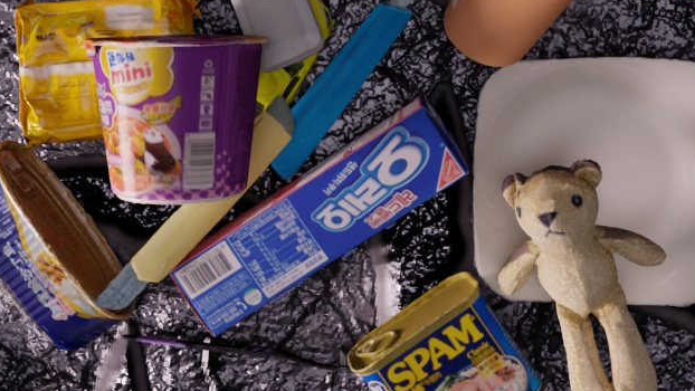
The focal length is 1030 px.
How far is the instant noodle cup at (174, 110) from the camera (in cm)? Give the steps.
Edge pixels: (85, 44), (263, 43)
True span across the view ≈ 10.9 cm
Span in pixels = √((263 - 85)² + (44 - 43)²) = 178 px
Depth = focal length × true span / span in pixels = 1030 × 10.9 / 178 = 63.1 cm
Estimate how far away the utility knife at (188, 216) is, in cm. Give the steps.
Edge pixels: (290, 110), (112, 310)
True span across the view ≈ 17.6 cm
Span in pixels = √((290 - 112)² + (310 - 110)²) = 268 px
Depth = focal length × true span / span in pixels = 1030 × 17.6 / 268 = 67.6 cm
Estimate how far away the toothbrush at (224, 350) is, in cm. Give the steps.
Edge pixels: (128, 335), (344, 365)
True span across the view ≈ 15.4 cm
Span in pixels = √((344 - 128)² + (365 - 335)²) = 218 px
Depth = focal length × true span / span in pixels = 1030 × 15.4 / 218 = 72.8 cm
